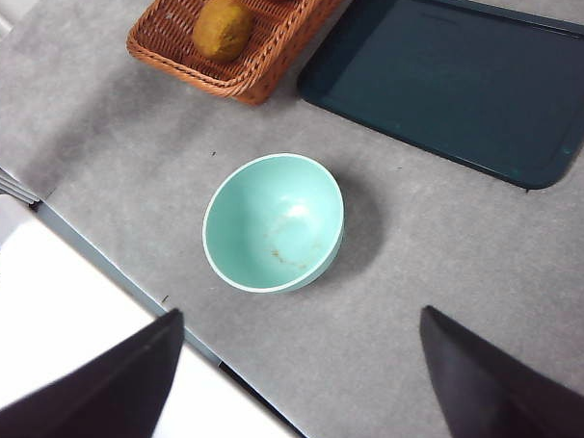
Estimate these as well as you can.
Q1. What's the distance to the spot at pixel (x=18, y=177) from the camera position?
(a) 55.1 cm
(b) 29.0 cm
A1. a

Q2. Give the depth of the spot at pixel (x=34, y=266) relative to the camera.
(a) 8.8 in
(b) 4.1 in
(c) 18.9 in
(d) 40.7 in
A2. c

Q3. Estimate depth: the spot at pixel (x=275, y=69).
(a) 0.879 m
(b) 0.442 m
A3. b

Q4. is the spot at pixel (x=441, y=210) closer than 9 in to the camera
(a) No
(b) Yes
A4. a

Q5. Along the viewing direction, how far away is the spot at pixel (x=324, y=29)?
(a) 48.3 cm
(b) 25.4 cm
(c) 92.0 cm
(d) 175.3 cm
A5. a

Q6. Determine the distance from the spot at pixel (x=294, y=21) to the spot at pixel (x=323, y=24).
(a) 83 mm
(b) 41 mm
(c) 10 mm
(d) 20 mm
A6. a

